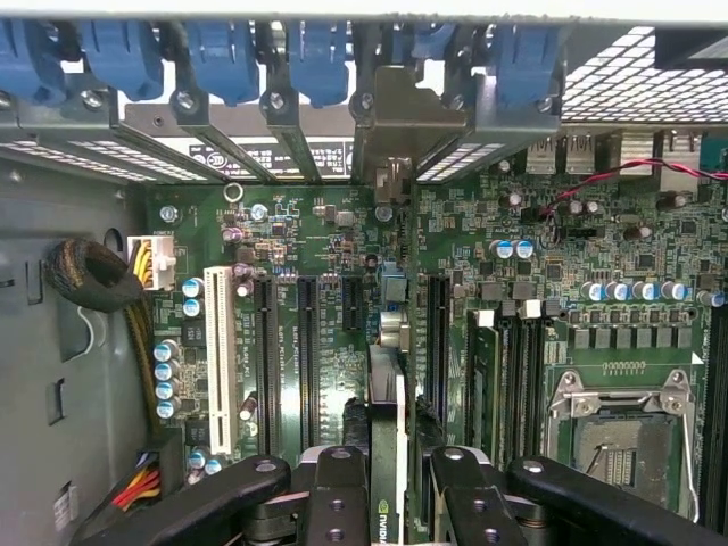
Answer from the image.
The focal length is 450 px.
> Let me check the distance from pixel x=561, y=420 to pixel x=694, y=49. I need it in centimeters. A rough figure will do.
19 centimeters
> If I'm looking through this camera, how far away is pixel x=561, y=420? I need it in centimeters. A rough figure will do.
22 centimeters
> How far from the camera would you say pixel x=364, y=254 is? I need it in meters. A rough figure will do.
0.21 meters
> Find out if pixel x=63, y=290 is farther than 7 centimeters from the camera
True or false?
True
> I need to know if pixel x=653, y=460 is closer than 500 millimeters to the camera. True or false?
True
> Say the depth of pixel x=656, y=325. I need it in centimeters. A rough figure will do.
22 centimeters
